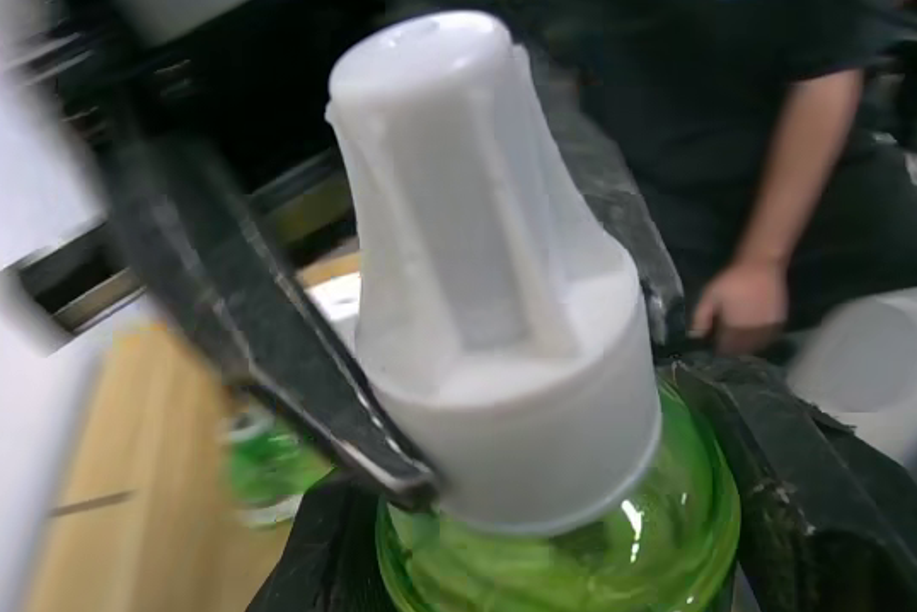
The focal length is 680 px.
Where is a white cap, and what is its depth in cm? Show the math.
Position in the image: (503, 338)
Edges: (359, 44), (599, 513)
Apparent span = √((599 − 359)² + (513 − 44)²) = 527 px
Physical span ≈ 4.9 cm
Depth = focal length × physical span / apparent span = 680 × 4.9 / 527 = 6.3 cm
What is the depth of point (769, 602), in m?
0.067
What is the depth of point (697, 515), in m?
0.070
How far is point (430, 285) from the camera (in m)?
0.058
